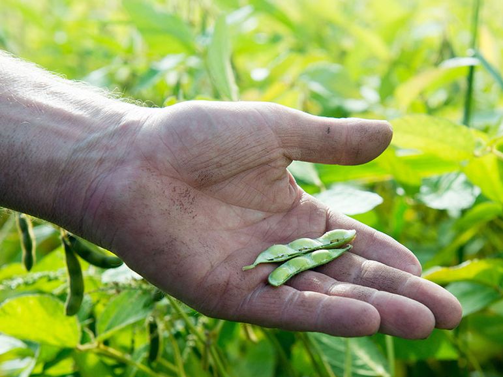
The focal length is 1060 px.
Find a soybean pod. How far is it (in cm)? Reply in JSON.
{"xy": [303, 246], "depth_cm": 50.5}
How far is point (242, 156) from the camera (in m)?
0.49
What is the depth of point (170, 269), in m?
0.48
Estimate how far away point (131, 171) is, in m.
0.49
